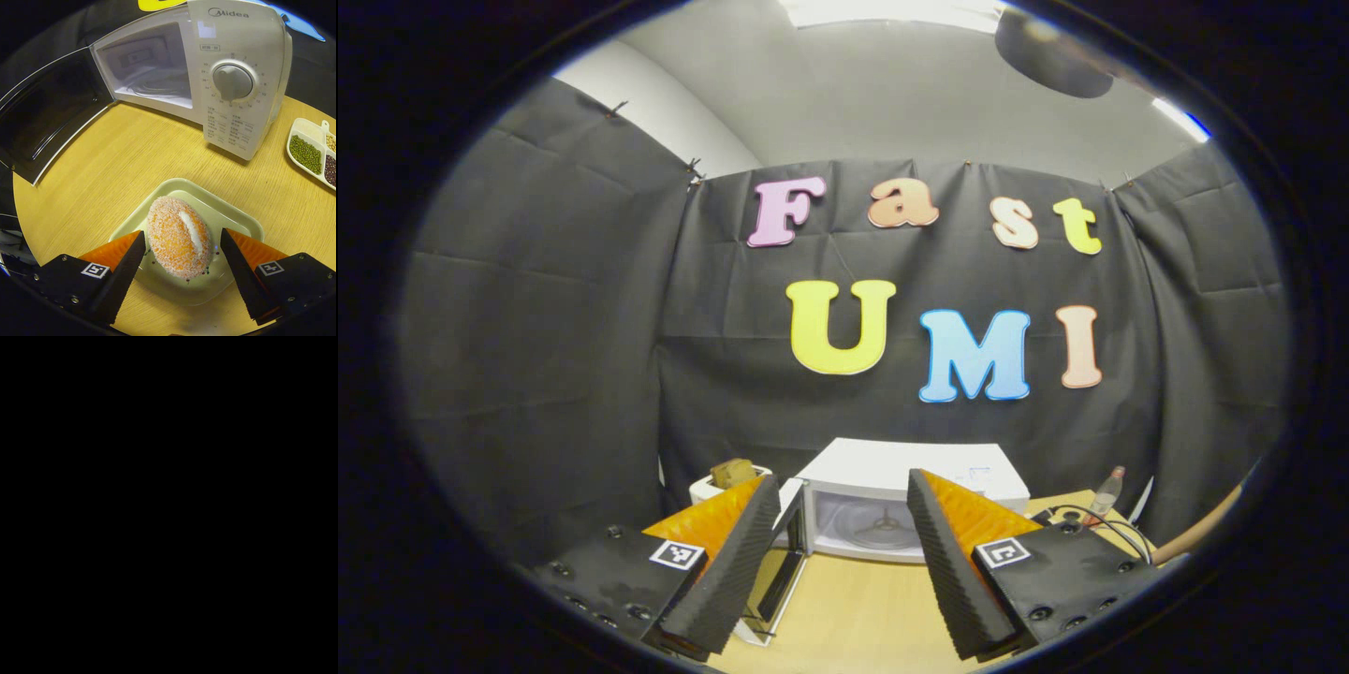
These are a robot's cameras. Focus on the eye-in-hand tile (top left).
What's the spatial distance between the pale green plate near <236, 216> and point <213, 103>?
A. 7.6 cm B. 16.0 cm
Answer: B
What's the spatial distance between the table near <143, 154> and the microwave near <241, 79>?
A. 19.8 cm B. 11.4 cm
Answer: A
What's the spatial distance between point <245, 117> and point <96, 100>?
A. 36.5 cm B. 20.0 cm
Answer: A
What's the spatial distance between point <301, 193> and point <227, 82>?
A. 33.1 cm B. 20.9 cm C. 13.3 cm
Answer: B
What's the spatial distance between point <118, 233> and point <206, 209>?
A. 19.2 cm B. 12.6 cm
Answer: B
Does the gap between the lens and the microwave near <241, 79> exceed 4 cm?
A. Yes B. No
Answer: A
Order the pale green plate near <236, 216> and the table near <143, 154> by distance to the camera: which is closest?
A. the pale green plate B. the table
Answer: A
